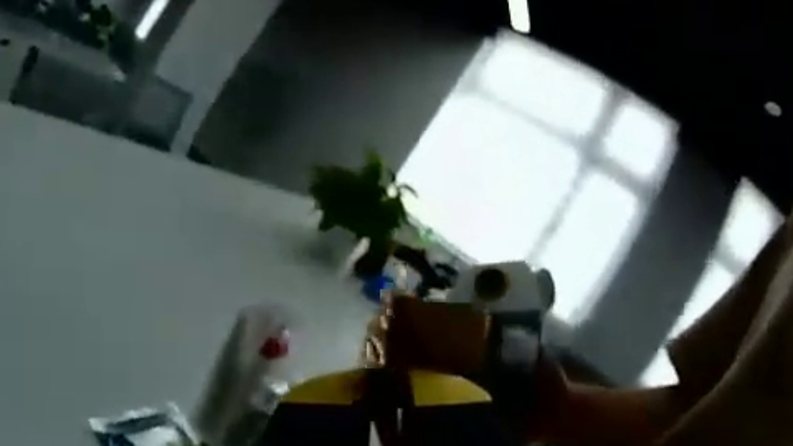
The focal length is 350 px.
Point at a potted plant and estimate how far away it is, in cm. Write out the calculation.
Position in the image: (357, 200)
Edges: (329, 165), (393, 241)
Span in the image = sqrt((393 - 329)^2 + (241 - 165)^2) = 99 px
True span: about 33.0 cm
Depth = focal length * true span / span in the image = 350 * 33.0 / 99 = 116.7 cm
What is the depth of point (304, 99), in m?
2.942
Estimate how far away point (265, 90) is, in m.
3.109
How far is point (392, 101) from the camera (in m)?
2.662
